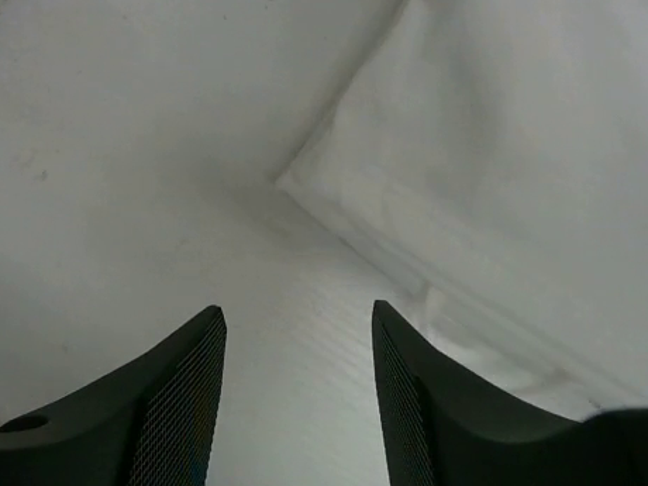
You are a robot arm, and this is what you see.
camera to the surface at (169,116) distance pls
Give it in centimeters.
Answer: approximately 20.5 cm
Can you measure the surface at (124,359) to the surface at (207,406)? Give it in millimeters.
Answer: approximately 118 mm
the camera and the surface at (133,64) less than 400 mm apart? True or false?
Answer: true
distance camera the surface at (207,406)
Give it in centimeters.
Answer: approximately 12.6 cm
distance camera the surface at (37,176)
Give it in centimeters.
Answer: approximately 21.9 cm
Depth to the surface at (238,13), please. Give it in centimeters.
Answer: approximately 19.5 cm
